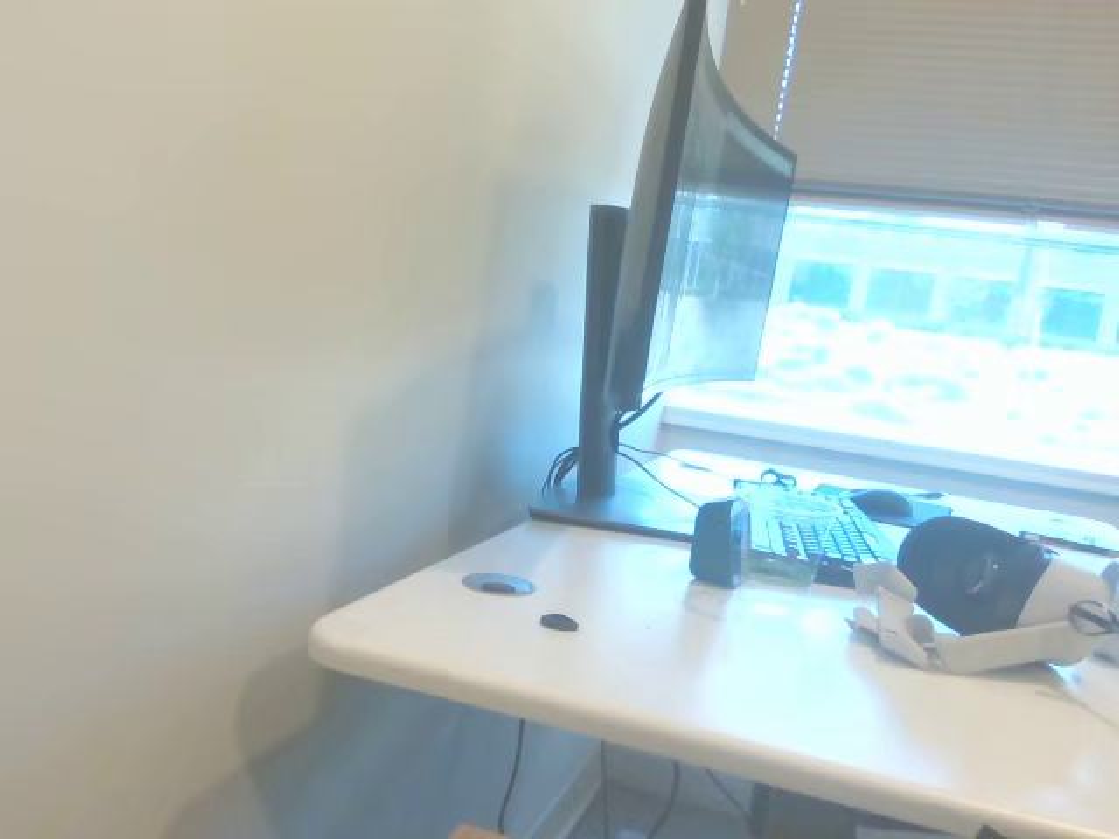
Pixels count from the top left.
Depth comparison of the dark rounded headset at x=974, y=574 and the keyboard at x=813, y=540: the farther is the keyboard.
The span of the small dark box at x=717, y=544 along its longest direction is 8.4 centimetres.
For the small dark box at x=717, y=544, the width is 4.9 centimetres.
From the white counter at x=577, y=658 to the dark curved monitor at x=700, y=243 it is 58.1 centimetres.
